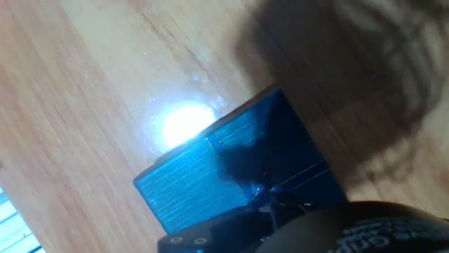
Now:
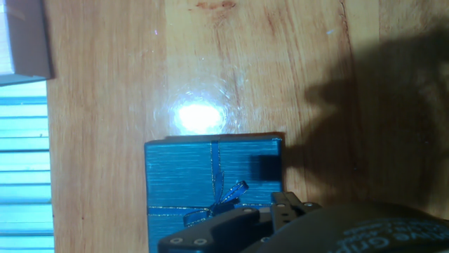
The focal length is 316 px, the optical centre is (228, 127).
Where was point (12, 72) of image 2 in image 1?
out of view
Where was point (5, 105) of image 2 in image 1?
out of view
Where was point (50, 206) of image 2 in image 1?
out of view
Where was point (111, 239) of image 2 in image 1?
out of view
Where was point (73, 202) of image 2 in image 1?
out of view
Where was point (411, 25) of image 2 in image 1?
out of view
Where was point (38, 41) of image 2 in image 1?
out of view
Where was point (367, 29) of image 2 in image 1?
out of view
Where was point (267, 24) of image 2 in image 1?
out of view
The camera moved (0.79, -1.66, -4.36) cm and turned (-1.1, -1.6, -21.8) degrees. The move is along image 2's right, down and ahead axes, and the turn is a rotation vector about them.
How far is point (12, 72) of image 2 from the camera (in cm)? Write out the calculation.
Match in image 1: out of view, so can't triangulate
Depth by eye ≈ 35.0 cm
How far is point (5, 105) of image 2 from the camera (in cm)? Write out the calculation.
Match in image 1: out of view, so can't triangulate
Depth by eye ≈ 43.0 cm
